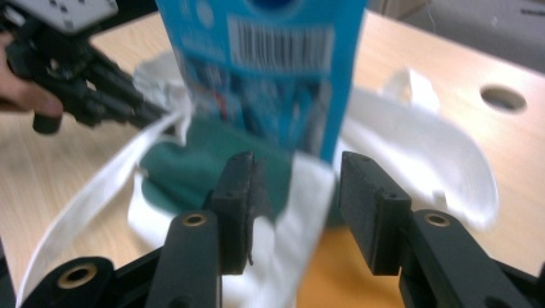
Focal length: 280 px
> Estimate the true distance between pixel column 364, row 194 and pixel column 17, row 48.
~29 cm
